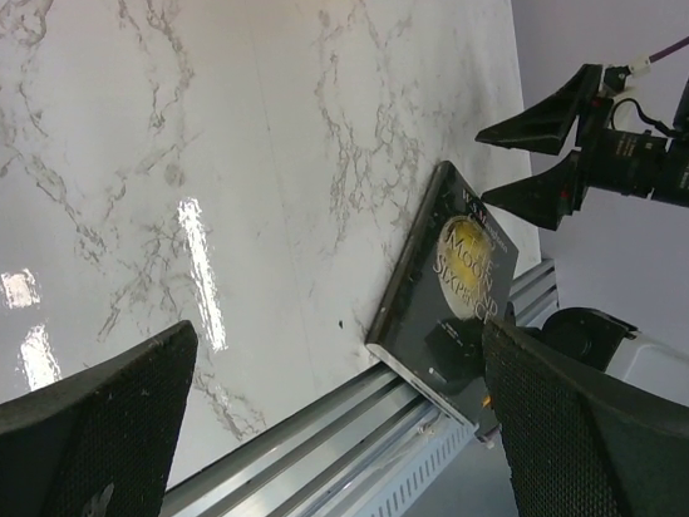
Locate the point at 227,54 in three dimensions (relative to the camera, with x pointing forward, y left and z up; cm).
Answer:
(31.1, 7.4, 12.9)

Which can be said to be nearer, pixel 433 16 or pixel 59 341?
pixel 59 341

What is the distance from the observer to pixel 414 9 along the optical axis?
49.3 cm

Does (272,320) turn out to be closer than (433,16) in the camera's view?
Yes

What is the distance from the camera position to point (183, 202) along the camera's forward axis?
28.1cm

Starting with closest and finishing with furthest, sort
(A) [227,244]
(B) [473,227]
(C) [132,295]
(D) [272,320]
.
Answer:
(C) [132,295] → (A) [227,244] → (D) [272,320] → (B) [473,227]

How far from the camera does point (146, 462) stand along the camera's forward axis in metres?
0.11

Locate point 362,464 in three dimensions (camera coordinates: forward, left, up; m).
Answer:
(0.387, -0.014, -0.165)

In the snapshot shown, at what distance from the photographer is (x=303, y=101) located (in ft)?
1.19

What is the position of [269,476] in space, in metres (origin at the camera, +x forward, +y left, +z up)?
(0.317, 0.049, -0.142)

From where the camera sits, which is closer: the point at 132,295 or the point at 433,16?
the point at 132,295

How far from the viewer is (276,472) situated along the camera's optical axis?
12.68 inches

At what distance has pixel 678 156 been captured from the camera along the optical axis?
420 millimetres

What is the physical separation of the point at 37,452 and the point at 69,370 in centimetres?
18.1

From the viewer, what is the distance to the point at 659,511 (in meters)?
0.06

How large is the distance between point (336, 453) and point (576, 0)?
26.69 inches

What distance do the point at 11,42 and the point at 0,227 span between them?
84mm

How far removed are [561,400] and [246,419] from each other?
0.25 metres

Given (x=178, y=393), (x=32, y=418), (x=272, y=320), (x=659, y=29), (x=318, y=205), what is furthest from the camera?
(x=659, y=29)

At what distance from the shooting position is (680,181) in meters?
0.42

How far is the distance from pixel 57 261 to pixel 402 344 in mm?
265

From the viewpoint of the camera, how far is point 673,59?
631mm

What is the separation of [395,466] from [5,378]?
31.3cm
